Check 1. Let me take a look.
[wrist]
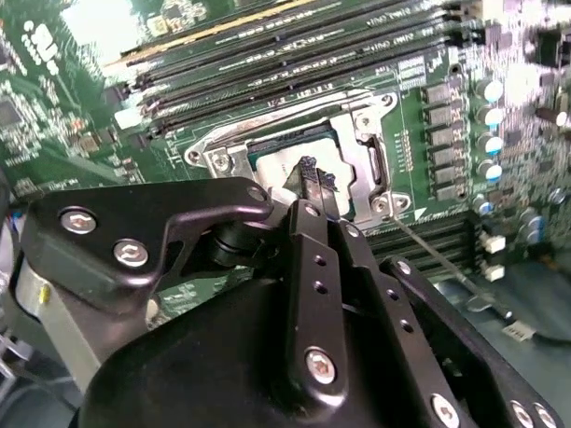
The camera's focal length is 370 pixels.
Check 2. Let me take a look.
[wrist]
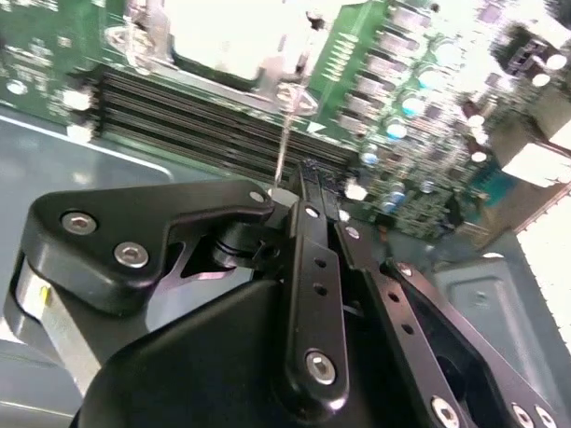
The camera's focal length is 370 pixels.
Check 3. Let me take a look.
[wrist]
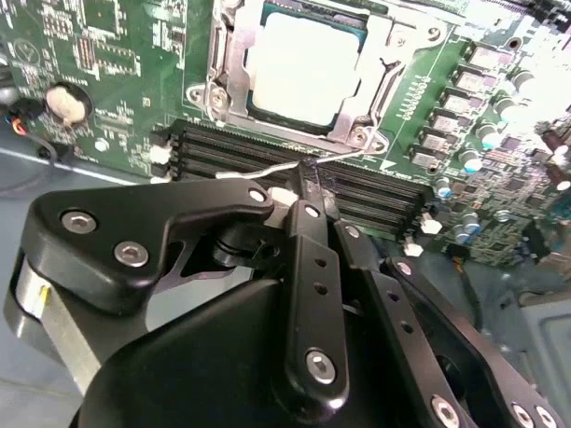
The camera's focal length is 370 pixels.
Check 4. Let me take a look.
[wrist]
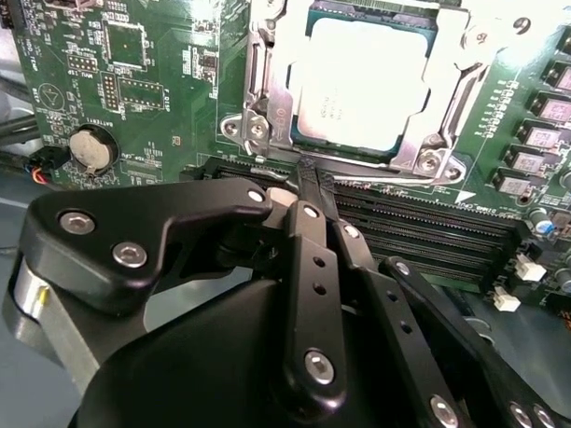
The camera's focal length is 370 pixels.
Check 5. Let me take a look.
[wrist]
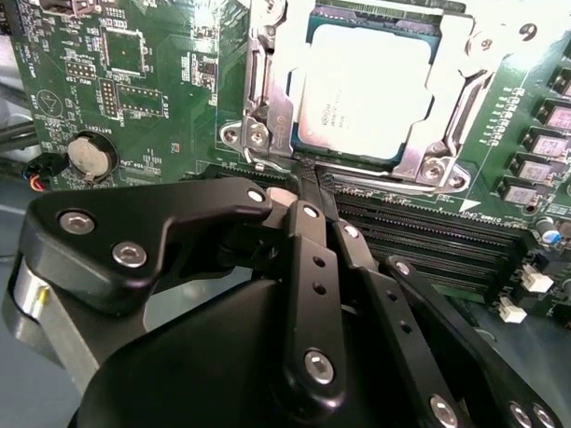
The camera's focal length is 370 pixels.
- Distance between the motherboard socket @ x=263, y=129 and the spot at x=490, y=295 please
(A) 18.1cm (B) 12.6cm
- B
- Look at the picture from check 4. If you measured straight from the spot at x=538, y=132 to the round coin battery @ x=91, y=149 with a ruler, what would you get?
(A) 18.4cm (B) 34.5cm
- A
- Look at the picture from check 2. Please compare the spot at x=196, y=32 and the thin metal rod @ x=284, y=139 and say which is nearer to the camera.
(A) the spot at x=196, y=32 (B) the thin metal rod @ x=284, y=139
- A
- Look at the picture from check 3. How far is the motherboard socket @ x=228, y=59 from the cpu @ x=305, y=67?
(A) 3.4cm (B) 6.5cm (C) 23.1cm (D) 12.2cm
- A
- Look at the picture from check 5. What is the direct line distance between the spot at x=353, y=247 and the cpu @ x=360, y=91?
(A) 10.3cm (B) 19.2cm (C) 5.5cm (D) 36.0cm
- C
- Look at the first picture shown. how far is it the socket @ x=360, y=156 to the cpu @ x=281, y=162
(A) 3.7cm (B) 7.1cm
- A
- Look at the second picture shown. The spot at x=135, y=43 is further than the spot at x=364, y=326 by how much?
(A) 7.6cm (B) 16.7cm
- A
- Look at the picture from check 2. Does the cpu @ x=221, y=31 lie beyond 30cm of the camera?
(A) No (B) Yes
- A
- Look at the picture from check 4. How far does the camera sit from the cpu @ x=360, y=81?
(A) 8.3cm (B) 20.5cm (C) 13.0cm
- C
